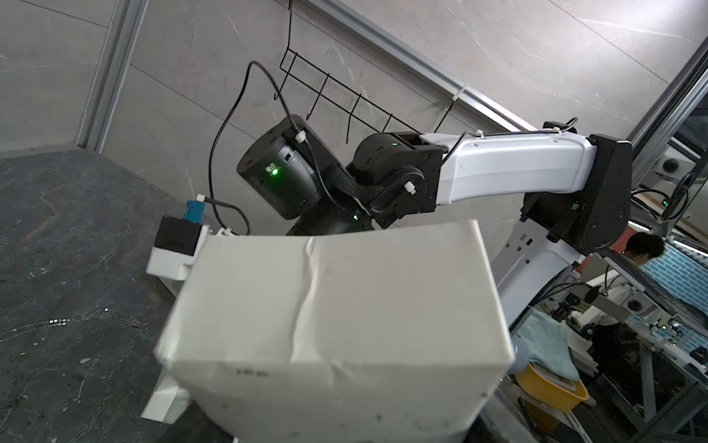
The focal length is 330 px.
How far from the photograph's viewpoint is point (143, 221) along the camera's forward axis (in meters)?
0.573

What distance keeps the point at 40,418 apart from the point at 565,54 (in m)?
0.895

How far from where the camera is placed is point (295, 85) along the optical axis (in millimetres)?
679

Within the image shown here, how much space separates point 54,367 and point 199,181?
1.607 ft

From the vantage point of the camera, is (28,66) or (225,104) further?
(225,104)

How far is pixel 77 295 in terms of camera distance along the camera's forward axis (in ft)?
1.277

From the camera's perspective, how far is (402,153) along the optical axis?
0.892 ft

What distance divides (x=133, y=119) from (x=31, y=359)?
557mm

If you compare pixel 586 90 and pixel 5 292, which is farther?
pixel 586 90

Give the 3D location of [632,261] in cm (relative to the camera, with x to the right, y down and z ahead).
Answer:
(55.3, 7.4, 66.4)

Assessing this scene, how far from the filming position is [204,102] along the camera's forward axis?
2.297ft

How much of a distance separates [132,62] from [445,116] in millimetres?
678

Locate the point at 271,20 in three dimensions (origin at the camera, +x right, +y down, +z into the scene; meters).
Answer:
(-0.169, -0.384, 0.647)

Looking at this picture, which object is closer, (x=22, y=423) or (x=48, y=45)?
(x=22, y=423)

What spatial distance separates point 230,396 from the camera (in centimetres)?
5.7

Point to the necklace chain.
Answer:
(56, 323)

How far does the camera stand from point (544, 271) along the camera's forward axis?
395mm

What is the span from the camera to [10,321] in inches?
12.85
